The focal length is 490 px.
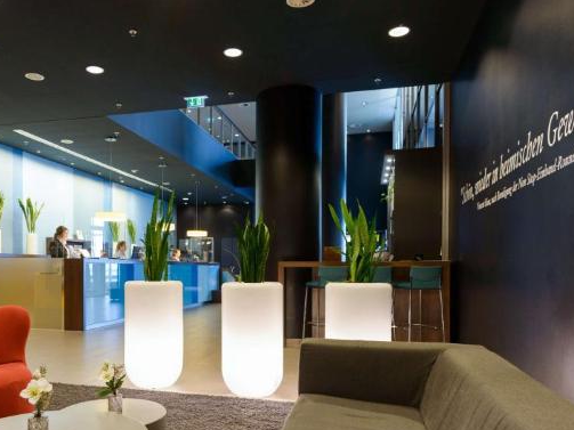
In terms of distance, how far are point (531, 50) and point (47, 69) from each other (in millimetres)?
4983

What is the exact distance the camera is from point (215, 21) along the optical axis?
16.2 feet

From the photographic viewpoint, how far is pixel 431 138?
8.52m

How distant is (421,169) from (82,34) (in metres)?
4.55

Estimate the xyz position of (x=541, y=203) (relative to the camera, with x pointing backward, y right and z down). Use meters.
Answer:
(-3.22, 1.50, -0.04)

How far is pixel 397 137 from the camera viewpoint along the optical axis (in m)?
13.2

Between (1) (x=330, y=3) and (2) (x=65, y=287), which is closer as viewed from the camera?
(1) (x=330, y=3)

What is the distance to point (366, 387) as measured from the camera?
94.2 inches

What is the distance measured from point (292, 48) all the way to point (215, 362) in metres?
3.47

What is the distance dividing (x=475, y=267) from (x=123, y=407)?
11.9 feet

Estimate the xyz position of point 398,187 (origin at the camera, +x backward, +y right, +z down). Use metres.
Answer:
(-7.18, 1.49, -0.33)

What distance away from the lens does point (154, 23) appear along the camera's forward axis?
4.94m

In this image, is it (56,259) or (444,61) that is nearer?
(444,61)

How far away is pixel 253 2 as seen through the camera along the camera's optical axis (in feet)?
15.3

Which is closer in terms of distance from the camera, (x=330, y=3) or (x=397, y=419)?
(x=397, y=419)

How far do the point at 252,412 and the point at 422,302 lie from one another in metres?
3.45

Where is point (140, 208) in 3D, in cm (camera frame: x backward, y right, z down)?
(-1453, -441, -18)

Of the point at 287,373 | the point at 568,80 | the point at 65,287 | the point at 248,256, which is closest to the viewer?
the point at 568,80

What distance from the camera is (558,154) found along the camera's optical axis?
2.99 m

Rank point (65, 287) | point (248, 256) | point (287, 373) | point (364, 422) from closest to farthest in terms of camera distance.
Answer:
1. point (364, 422)
2. point (248, 256)
3. point (287, 373)
4. point (65, 287)

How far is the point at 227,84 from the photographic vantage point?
6634 mm

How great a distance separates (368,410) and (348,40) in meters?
4.23

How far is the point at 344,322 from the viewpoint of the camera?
12.1 feet
